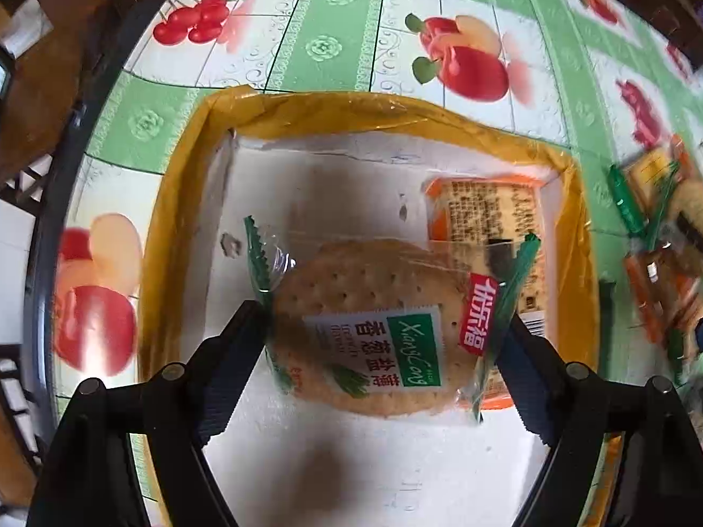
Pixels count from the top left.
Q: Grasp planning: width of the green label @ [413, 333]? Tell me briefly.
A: Just about 11 mm.
